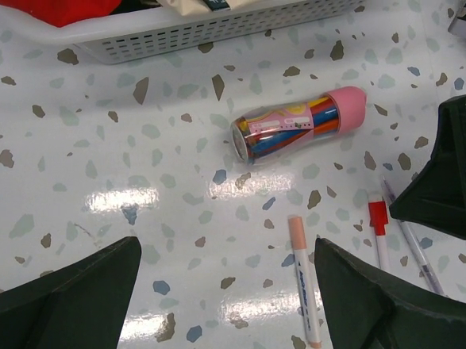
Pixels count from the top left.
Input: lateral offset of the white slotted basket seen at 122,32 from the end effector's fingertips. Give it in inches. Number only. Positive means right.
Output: -2.6
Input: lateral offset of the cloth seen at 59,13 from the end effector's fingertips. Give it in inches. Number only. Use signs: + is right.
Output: -3.9
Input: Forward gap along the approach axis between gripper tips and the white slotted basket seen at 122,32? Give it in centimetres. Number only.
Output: 12.5
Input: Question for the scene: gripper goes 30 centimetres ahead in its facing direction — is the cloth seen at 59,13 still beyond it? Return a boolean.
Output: False
